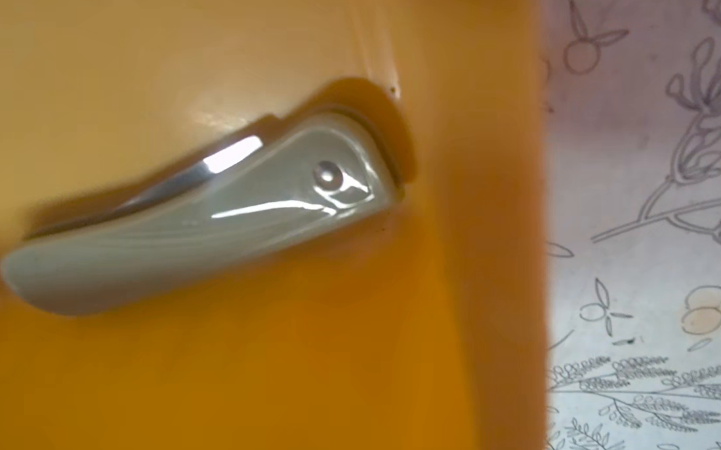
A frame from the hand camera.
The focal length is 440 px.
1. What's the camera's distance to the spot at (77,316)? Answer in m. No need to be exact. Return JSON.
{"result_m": 0.13}
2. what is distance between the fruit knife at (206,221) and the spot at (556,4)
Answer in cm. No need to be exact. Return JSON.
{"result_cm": 8}
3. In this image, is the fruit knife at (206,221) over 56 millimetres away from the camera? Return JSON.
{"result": true}
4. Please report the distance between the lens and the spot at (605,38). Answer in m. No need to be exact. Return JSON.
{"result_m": 0.07}
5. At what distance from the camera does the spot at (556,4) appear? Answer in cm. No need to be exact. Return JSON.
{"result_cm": 7}
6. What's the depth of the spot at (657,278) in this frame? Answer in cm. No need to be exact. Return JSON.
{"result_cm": 10}
